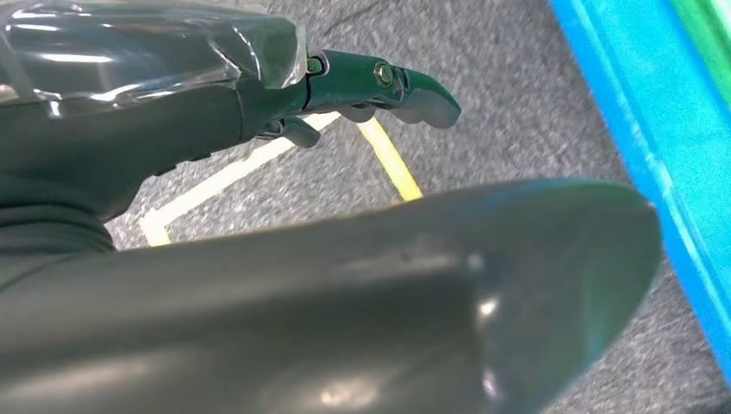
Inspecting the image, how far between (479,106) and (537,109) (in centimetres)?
8.8

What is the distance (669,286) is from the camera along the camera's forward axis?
0.588 m

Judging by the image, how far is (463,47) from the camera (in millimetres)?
578

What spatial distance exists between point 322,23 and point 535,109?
1.201ft

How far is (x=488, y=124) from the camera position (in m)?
0.590

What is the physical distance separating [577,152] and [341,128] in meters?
0.378

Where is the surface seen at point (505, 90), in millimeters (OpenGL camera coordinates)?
(218, 178, -579)

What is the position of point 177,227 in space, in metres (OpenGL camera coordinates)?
(-0.351, -0.043, -0.687)

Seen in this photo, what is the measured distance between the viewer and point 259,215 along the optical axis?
0.662 metres

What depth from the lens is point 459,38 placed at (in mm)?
577

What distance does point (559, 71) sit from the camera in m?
0.565

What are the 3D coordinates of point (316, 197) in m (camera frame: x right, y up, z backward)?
(-0.085, 0.011, -0.644)

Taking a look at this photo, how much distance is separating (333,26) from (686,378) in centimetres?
81.4

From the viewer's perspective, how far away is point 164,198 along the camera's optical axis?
68.1 cm

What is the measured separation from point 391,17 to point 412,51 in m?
0.062

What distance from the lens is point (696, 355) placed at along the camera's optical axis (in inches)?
23.51

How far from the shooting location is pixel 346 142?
62.3 cm

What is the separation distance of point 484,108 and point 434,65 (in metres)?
0.104
